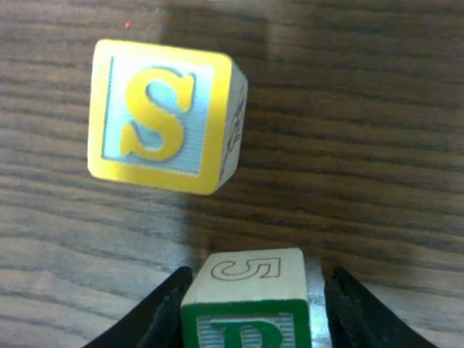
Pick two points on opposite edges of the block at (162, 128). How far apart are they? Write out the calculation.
Actual size: about 3.0 cm
Opposite edges: (155, 187), (174, 48)
Size in the image = sqrt((174 - 155)^2 + (187 - 48)^2) = 140 px
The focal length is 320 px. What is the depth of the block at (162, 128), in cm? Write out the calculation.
Depth = focal length * actual size / size in the image = 320 * 3.0 / 140 = 6.9 cm
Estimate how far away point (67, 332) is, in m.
0.11
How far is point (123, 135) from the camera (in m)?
0.07
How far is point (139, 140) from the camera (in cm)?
6.8
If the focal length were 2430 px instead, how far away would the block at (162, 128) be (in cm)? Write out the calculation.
Depth = focal length * actual size / size in the image = 2430 * 3.0 / 140 = 52.1 cm
